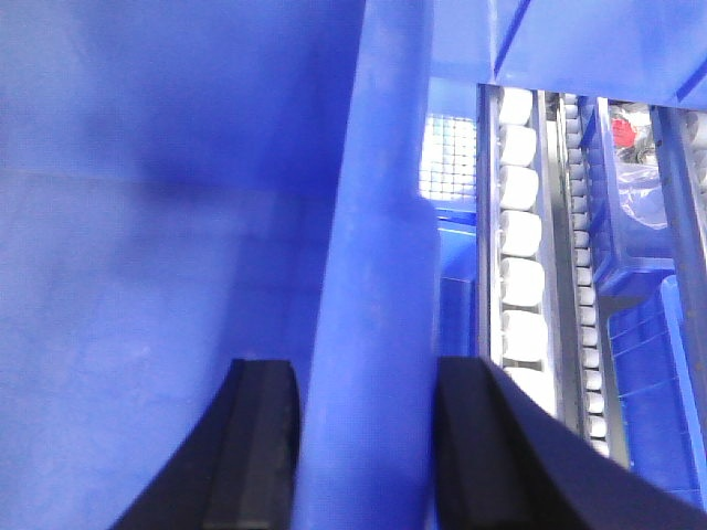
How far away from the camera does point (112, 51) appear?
228 mm

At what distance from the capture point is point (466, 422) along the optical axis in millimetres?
93

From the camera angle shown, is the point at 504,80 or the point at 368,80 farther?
the point at 504,80

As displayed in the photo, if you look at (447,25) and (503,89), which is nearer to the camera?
(447,25)

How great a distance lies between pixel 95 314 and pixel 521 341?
246mm

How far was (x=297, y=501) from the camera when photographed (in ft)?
0.30

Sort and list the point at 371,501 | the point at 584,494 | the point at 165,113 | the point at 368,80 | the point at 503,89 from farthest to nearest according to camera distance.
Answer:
the point at 503,89, the point at 165,113, the point at 368,80, the point at 371,501, the point at 584,494

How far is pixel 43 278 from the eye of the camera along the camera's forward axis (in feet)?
0.95

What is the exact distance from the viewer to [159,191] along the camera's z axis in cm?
31.0

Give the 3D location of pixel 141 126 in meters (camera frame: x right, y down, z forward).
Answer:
(-0.104, -0.060, 0.272)

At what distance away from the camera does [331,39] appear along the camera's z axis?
0.21 meters

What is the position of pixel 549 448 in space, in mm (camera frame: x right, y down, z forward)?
(28, 29, 80)

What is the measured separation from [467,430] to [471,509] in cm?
1.6

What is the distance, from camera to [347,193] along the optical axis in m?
0.12

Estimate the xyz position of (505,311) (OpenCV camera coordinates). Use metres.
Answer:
(0.097, 0.042, 0.351)

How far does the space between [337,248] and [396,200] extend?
17 mm

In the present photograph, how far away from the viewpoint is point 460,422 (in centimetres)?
9.3

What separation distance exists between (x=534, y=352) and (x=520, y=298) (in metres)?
0.04

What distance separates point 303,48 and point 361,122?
0.358 ft

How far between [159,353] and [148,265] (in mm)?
49

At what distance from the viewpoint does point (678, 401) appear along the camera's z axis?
0.72m

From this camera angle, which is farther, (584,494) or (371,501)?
(371,501)

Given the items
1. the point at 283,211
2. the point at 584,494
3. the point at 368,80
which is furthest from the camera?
the point at 283,211
